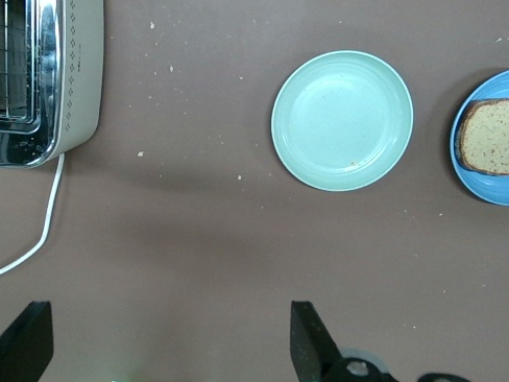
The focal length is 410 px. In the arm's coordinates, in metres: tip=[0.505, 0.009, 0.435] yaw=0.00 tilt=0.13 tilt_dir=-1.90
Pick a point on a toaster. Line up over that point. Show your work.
Toaster: at (39, 0)
Going straight down, the gripper lands at: (203, 135)
Offset right in the image ≈ -0.152 m
Offset up in the image ≈ 0.165 m
Image right, in the arm's axes = (cos(yaw), sin(yaw)) = (cos(0.00), sin(0.00)) = (1.000, 0.000)
Image up, in the arm's axes = (-sin(yaw), cos(yaw)) = (0.000, 1.000)
Move = offset right · image right + offset up · image up = -0.152 · (1.000, 0.000) + 0.165 · (0.000, 1.000) = (-0.152, 0.165) m
Goal = tip + move = (0.505, 0.009) + (-0.152, 0.165) = (0.353, 0.174) m
Length of the move = √((-0.152)² + 0.165²) = 0.224 m
Lined up before moving (within 0.02 m)? 0.224 ≥ 0.02, so no
